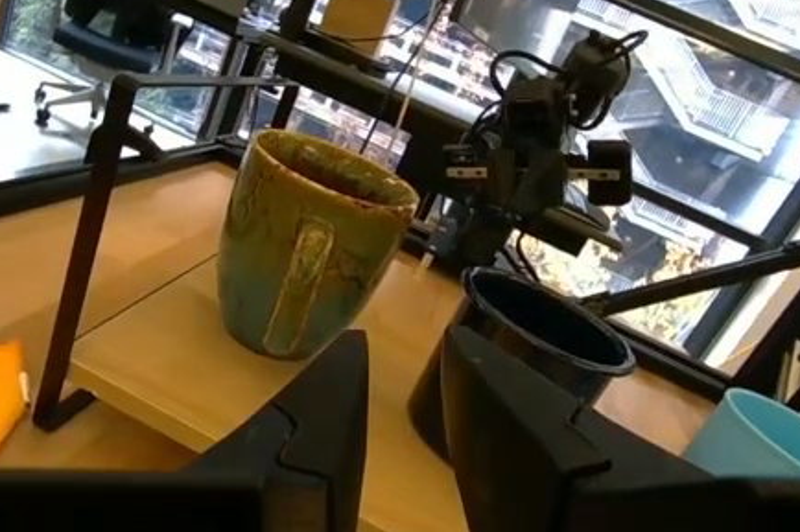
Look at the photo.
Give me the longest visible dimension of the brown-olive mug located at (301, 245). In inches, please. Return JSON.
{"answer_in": 5.4}
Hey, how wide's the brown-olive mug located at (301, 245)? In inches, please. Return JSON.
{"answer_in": 3.6}
